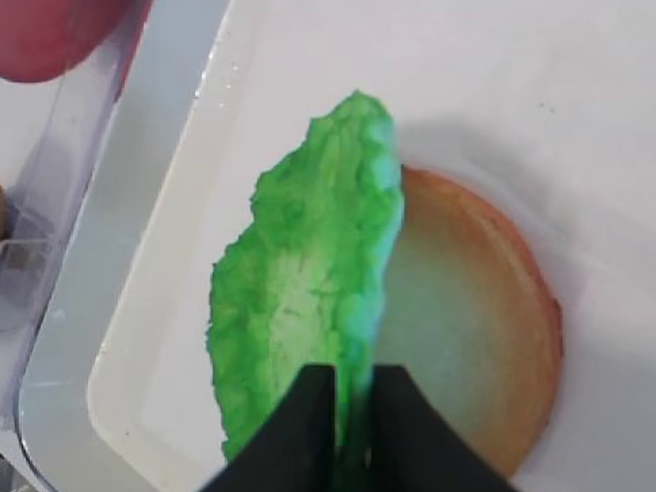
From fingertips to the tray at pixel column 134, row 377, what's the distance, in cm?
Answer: 16.2
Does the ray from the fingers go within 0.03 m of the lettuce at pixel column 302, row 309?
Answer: yes
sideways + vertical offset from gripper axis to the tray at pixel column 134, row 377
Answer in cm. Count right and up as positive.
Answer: [-8.4, -6.5]
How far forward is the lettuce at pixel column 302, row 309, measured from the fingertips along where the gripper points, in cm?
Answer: 1.9
